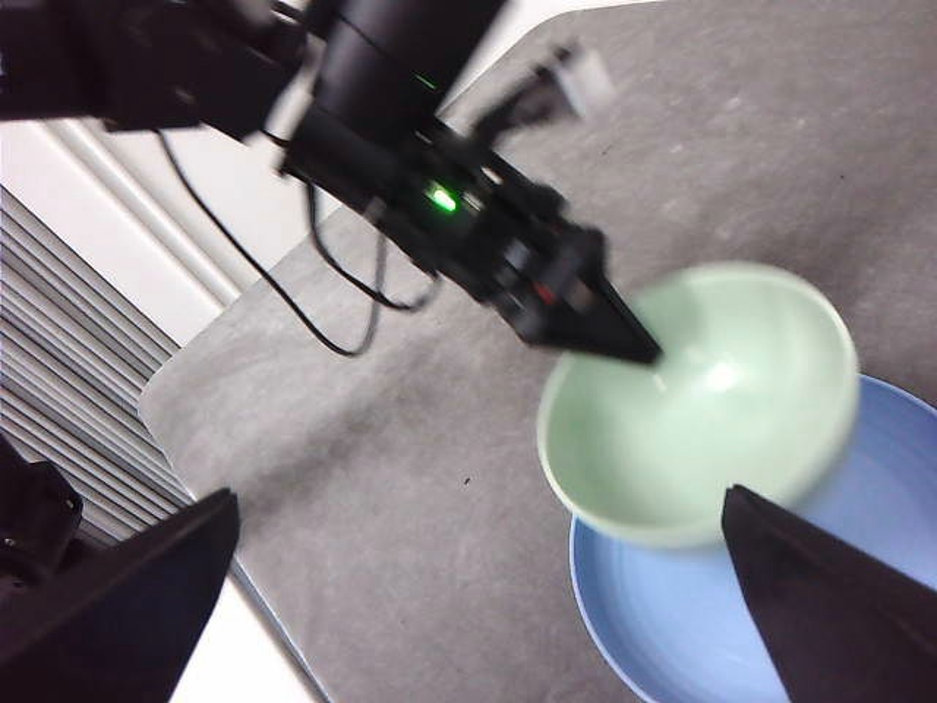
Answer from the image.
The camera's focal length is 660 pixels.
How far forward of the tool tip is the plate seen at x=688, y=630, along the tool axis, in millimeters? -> 148 mm.
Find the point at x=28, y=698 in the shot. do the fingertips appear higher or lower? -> Higher.
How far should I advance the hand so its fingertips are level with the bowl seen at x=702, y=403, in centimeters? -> 18.6 cm.
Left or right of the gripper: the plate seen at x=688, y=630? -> Right.
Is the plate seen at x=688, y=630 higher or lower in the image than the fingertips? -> Lower.
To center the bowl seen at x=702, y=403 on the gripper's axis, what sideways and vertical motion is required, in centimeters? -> Right by 10.7 cm; down by 6.9 cm.
